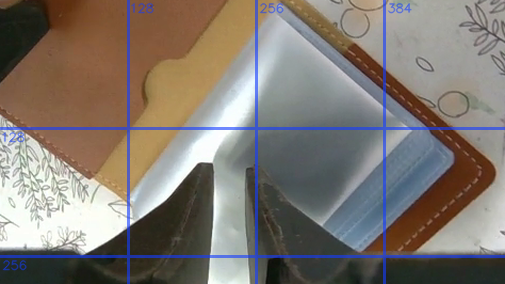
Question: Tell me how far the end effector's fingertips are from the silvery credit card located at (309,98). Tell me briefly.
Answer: 1.4 in in a straight line.

